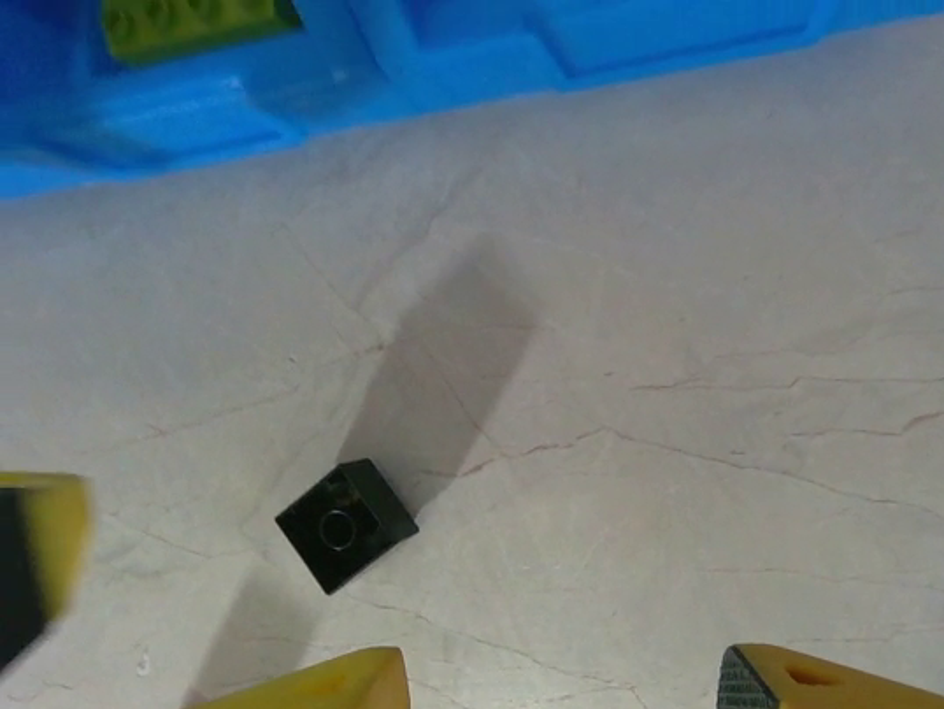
- If this photo were rotated a full 360 degrees, would the green lego at (146,30) end up to the right or left of the small black lego at (348,518)?
- left
- Sweeping upward from the bottom border of the picture, would the small black lego at (348,518) be reached before the green lego at (146,30)?
- yes
- If a push sent the small black lego at (348,518) sliding away from the green lego at (146,30), which direction would it head from the camera's viewpoint, left or right?
- right
